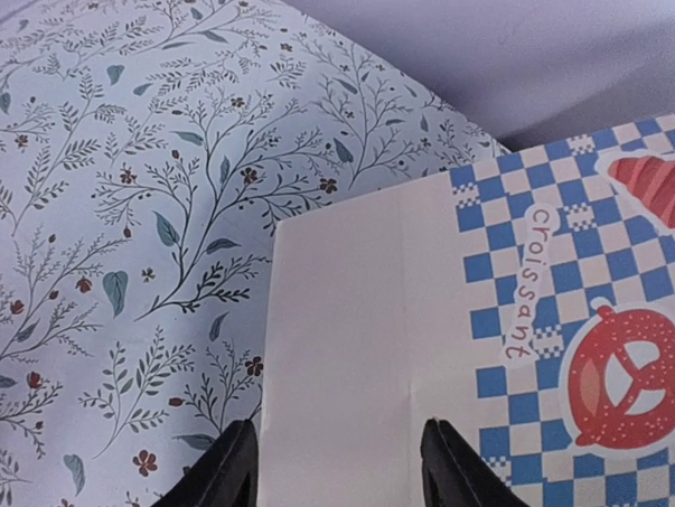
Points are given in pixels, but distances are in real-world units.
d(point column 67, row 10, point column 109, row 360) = 409 mm
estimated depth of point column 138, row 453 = 202 mm
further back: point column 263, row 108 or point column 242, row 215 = Point column 263, row 108
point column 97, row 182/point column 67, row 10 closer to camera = Point column 97, row 182
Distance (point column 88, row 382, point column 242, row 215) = 176 mm
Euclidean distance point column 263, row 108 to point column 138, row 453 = 326 mm
